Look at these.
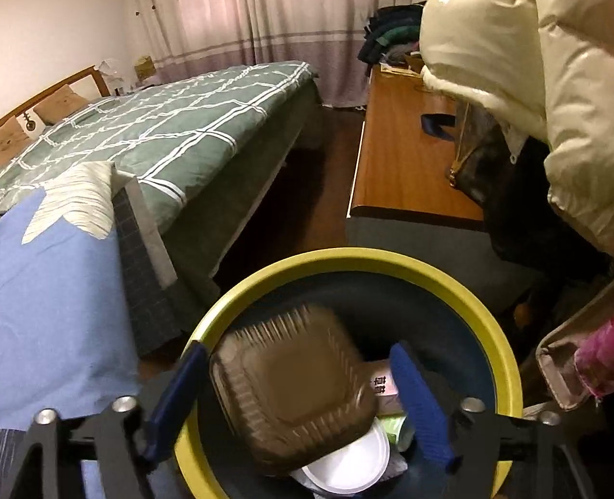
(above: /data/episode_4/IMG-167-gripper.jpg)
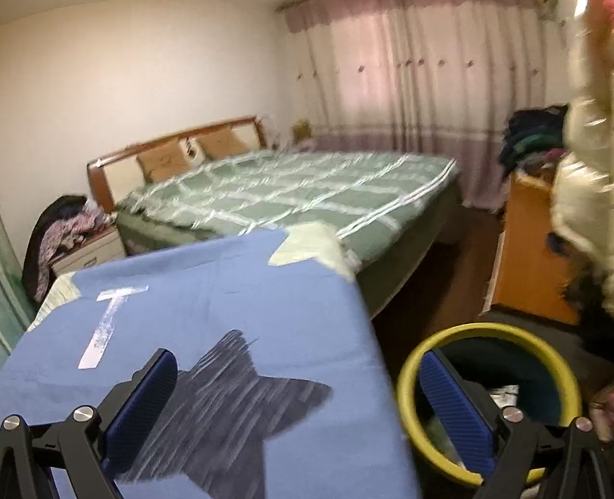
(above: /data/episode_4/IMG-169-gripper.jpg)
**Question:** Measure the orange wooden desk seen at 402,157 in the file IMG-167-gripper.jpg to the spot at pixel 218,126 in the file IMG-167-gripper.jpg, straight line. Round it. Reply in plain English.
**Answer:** The distance of the orange wooden desk seen at 402,157 in the file IMG-167-gripper.jpg from the spot at pixel 218,126 in the file IMG-167-gripper.jpg is about 0.6 meters.

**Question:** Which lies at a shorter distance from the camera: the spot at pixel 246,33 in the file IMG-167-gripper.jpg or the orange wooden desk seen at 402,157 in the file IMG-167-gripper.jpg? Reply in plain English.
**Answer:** Comparing how far the spot at pixel 246,33 in the file IMG-167-gripper.jpg and the orange wooden desk seen at 402,157 in the file IMG-167-gripper.jpg are from the camera, the nearer is the orange wooden desk seen at 402,157 in the file IMG-167-gripper.jpg.

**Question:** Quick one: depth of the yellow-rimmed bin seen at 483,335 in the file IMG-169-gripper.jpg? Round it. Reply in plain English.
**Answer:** From where the picture was taken, the yellow-rimmed bin seen at 483,335 in the file IMG-169-gripper.jpg is about 0.3 meters away.

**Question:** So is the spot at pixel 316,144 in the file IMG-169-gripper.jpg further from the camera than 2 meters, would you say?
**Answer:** Yes

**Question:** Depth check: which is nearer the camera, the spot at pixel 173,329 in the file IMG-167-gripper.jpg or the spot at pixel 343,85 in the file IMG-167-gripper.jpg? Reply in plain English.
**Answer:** Depth-wise, of the spot at pixel 173,329 in the file IMG-167-gripper.jpg and the spot at pixel 343,85 in the file IMG-167-gripper.jpg, the nearer is the spot at pixel 173,329 in the file IMG-167-gripper.jpg.

